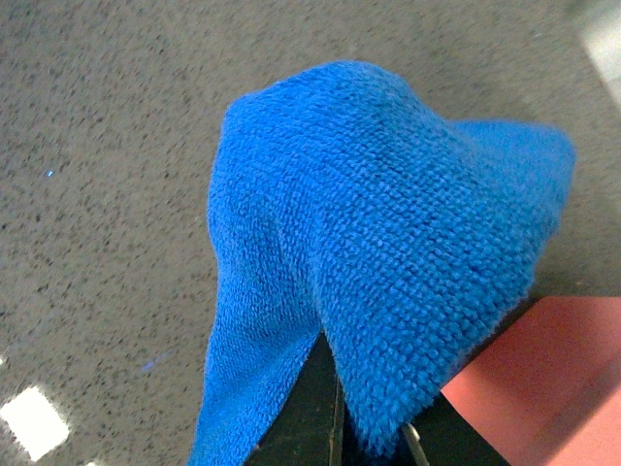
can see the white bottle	no
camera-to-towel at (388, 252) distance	67 millimeters
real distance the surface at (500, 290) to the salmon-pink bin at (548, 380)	169 millimeters
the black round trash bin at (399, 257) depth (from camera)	no black round trash bin visible
